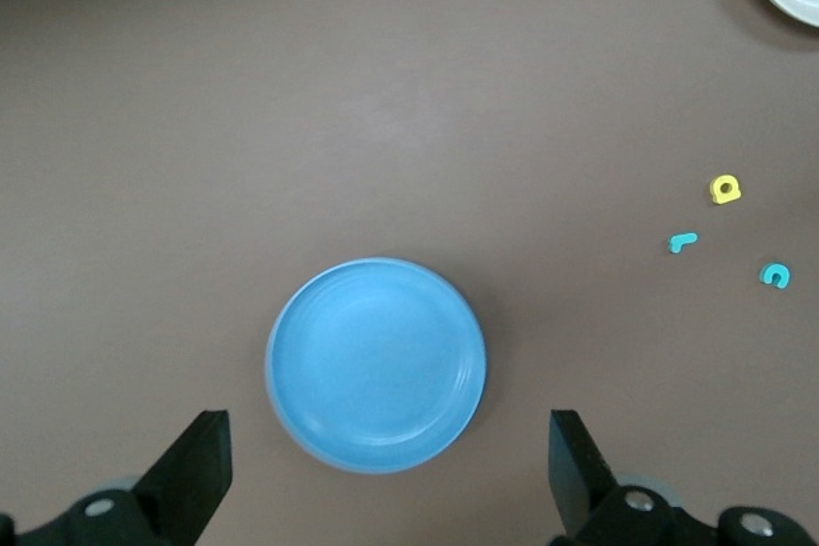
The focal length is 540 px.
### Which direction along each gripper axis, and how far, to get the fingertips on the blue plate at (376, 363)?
left by 3.7 cm, then down by 10.5 cm, then forward by 33.5 cm

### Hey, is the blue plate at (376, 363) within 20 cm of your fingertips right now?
no

